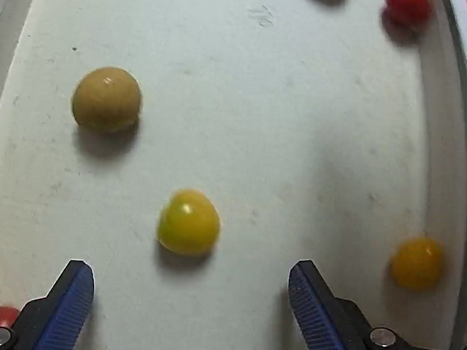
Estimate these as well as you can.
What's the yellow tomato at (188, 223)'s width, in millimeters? 21 millimeters.
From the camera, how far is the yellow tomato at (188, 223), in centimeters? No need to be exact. 12 centimeters.
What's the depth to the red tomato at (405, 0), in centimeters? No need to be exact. 13 centimeters.
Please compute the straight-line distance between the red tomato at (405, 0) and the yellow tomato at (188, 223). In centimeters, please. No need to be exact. 14 centimeters.
